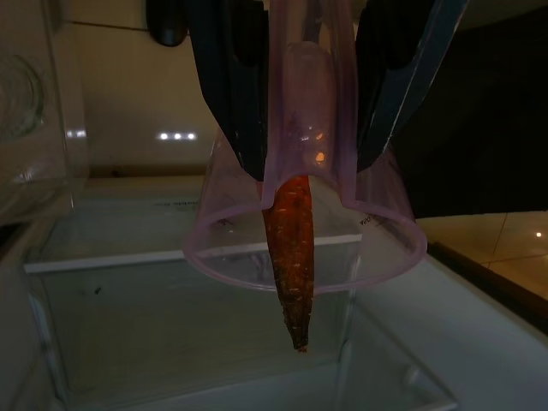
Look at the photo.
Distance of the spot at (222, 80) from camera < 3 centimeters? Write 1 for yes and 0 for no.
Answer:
0
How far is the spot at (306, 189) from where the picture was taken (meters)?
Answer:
0.113 meters, roughly.
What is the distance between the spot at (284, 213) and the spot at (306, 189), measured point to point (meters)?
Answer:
It comes to 0.011 meters.
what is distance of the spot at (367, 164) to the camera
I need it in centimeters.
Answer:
Maybe 9.5 centimeters.
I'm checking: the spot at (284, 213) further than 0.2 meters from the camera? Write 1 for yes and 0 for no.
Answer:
0
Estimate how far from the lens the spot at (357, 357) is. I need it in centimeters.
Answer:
Around 57.4 centimeters.
